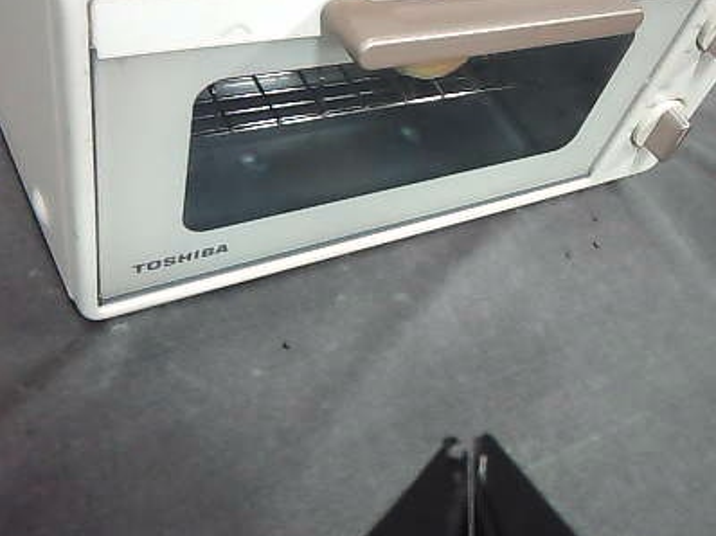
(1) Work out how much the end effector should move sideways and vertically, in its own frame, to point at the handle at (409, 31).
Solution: left 0.022 m and up 0.048 m
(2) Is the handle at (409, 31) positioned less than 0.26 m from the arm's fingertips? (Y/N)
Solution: Y
